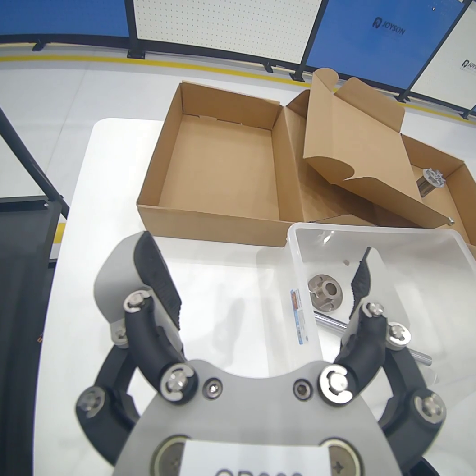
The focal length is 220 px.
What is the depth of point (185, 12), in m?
1.436
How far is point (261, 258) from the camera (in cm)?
34.2
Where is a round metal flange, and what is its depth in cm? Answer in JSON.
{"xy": [324, 291], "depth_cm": 31.7}
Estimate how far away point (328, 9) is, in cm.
148.7
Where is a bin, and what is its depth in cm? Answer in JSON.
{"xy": [414, 233], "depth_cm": 31.5}
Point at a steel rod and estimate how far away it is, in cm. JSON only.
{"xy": [331, 320], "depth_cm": 30.8}
